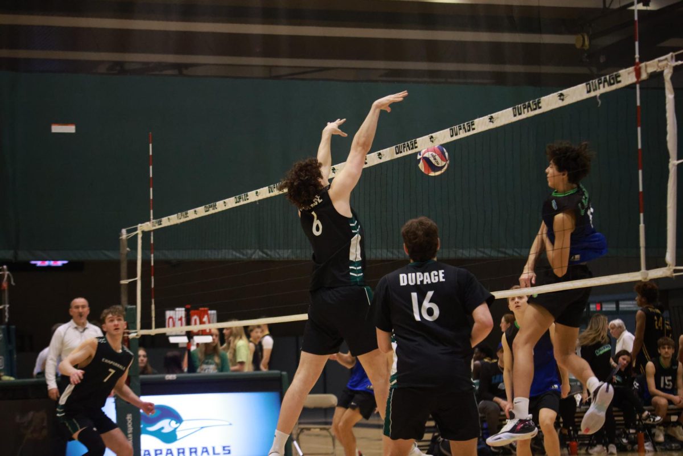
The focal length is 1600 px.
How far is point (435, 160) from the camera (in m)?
12.406
